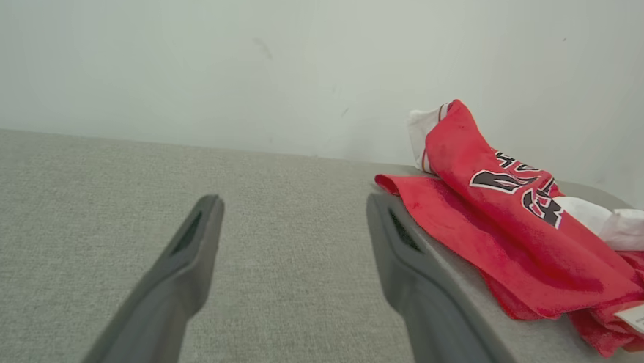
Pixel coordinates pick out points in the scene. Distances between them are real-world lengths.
Next, the distance between pixel (150, 64) and pixel (524, 247). A rough figure will do. Reply in plain English.
About 0.50 metres.
depth of the garment seen at (519, 234) relative to pixel (279, 286), how much more
A rough figure will do. Reply in plain English.
0.08 metres farther.
For my depth test, please say which of pixel (139, 241) and pixel (583, 254) is the farther object. Reply in plain English.
I think pixel (583, 254).
Which one is more in the foreground, pixel (524, 247) or pixel (150, 64)? Reply in plain English.
That would be pixel (524, 247).
What is the depth value of pixel (186, 283)? A rough figure will do. Reply in plain English.
Estimated at 0.08 metres.
At what distance from the camera does pixel (380, 148) appear? A rough figure will do. Reply in plain English.
It's about 0.69 metres away.
